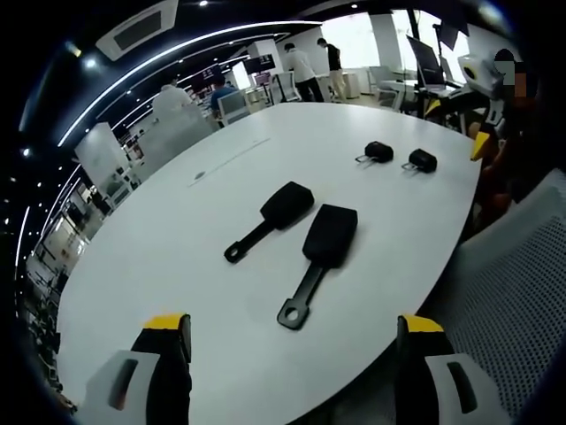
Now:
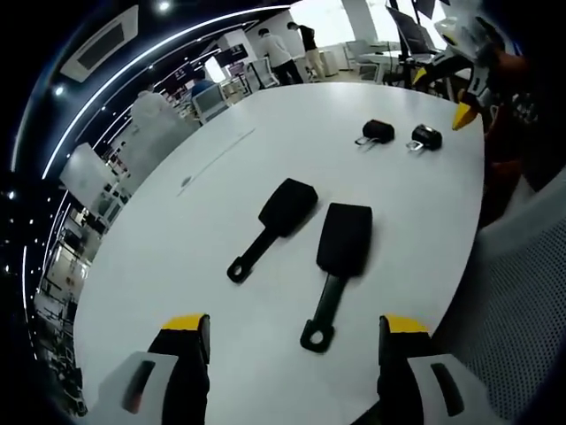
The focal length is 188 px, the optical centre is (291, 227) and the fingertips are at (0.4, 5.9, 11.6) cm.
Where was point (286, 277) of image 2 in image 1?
[275, 262]
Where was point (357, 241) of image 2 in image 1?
[341, 237]
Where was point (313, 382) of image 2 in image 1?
[283, 358]
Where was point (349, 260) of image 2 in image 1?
[331, 252]
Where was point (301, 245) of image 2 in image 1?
[292, 238]
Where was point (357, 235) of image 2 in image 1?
[341, 233]
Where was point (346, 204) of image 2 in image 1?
[335, 206]
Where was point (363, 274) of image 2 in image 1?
[344, 266]
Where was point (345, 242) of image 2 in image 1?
[329, 235]
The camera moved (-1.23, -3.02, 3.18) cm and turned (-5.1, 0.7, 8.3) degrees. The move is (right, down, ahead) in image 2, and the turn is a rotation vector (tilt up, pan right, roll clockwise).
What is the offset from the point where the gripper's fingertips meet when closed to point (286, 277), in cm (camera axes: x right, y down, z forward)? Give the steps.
In image 1: (275, 262)
Lens distortion: small
Without the rotation = (275, 262) rotated by (5.1, -0.7, -8.3) degrees = (277, 247)
Shift in y = 247 − 277 = -30 px
Pixels from centre = 247 − 227 = 20 px
Depth = (focal length × move down − pixels from centre × move ahead) ÷ shift = (188 × (-3.02) − 20 × 3.18) ÷ (-30) = (-567.76 − 63.6) ÷ (-30) = -631.36 ÷ (-30) = 21.0 cm
Right of the camera ≈ -0.5 cm
Down from the camera ≈ 5.8 cm
Offset = (right, down, depth) − fingertips = (-0.5, 5.8, 21.0) − (0.4, 5.9, 11.6) = (-0.9, -0.1, 9.4) cm
Between the fingers? no
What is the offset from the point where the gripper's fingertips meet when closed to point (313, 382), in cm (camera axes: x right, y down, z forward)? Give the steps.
In image 1: (283, 358)
Lens distortion: too large to triangulate
Estimated depth ≈ 13.4 cm
Right of the camera ≈ 2.1 cm
Down from the camera ≈ 15.0 cm
Offset = (right, down, depth) − fingertips = (2.1, 15.0, 13.4) − (0.4, 5.9, 11.6) = (1.7, 9.1, 1.8) cm
Between the fingers? no
